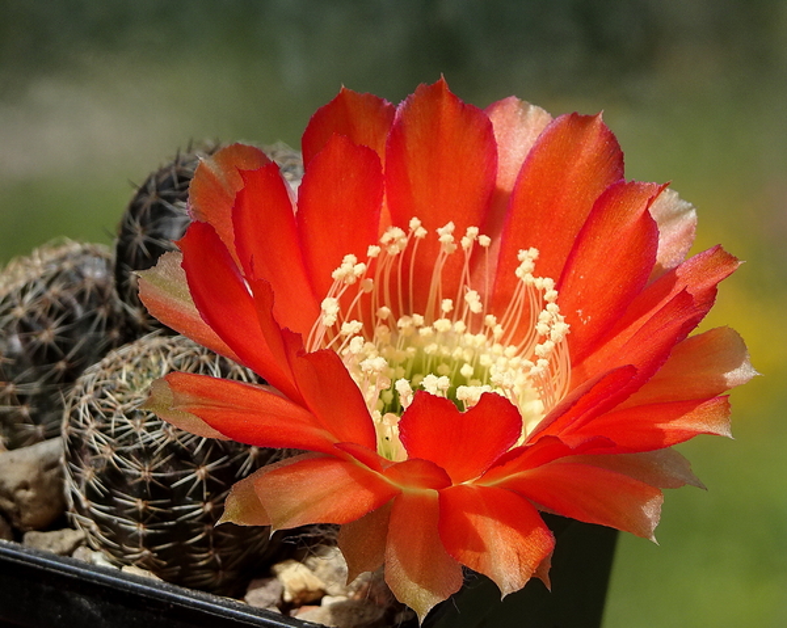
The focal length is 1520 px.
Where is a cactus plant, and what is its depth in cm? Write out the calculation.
Position in the image: (158, 472)
Opposite edges: (110, 354), (210, 590)
Apparent size = sqrt((210 - 110)**2 + (590 - 354)**2) = 256 px
Physical size ~ 2.4 cm
Distance = focal length * physical size / apparent size = 1520 * 2.4 / 256 = 14.2 cm
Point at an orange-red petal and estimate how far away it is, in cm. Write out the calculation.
Position in the image: (438, 175)
Opposite edges: (423, 311), (443, 80)
Apparent size = sqrt((443 - 423)**2 + (311 - 80)**2) = 232 px
Physical size ~ 2.1 cm
Distance = focal length * physical size / apparent size = 1520 * 2.1 / 232 = 13.8 cm
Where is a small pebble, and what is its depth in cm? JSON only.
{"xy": [55, 540], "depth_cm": 15.1}
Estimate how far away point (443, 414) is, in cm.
11.2
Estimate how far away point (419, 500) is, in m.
0.119
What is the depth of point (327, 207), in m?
0.130
